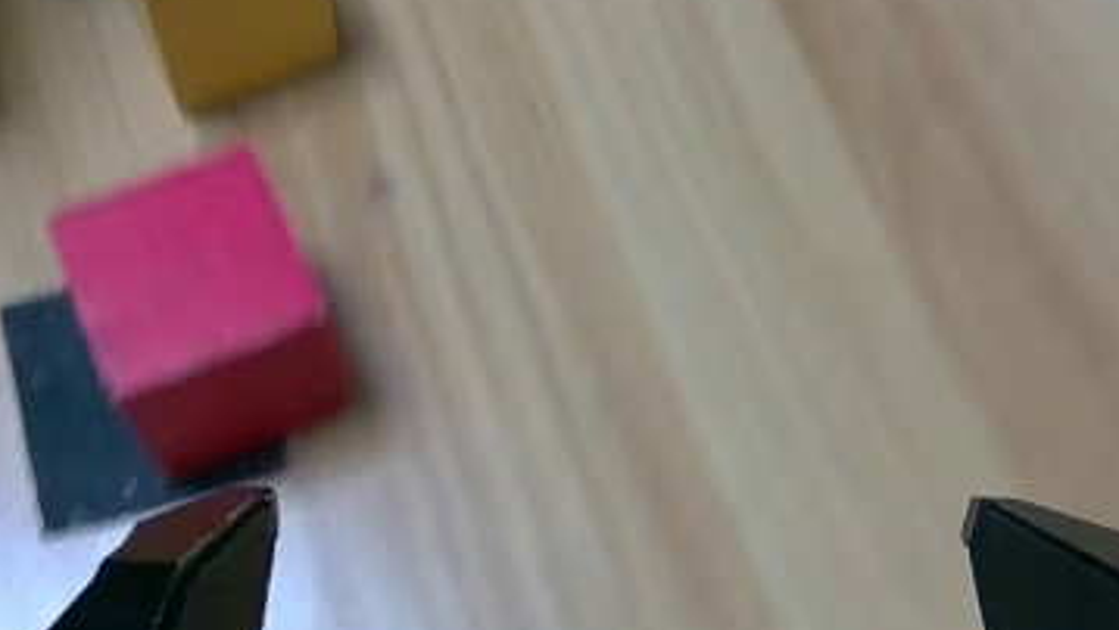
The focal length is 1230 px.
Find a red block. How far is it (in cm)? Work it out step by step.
Pixel: (201, 304)
Edge pixels: (149, 182), (257, 445)
Size in the image = sqrt((257 - 149)**2 + (445 - 182)**2) = 284 px
Physical size ~ 5.3 cm
Distance = focal length * physical size / size in the image = 1230 * 5.3 / 284 = 23.0 cm
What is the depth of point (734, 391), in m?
0.255
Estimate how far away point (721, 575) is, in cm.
23.9
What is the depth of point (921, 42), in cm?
29.2
